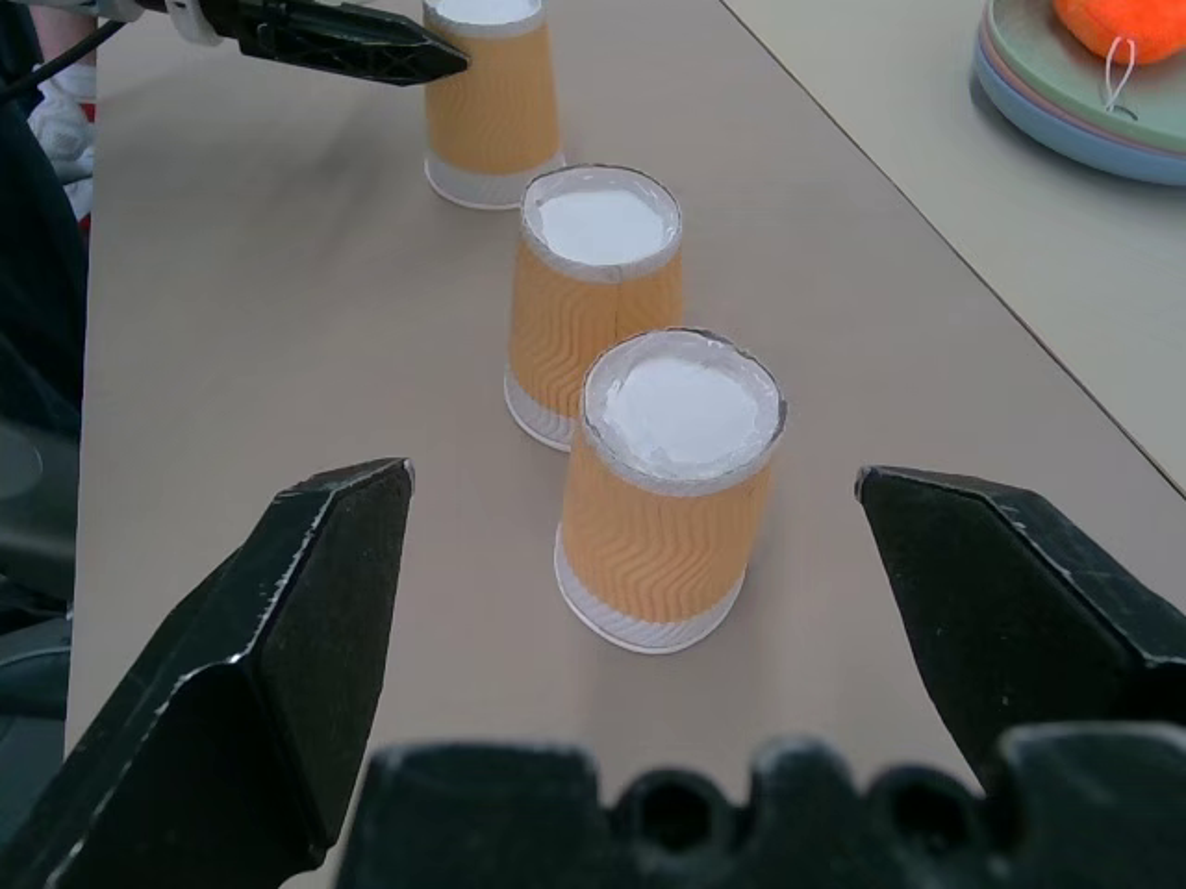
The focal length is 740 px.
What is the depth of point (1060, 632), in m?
0.065
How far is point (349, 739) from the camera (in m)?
0.074
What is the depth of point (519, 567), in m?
0.253
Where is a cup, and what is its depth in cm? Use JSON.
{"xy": [599, 269], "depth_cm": 22.7}
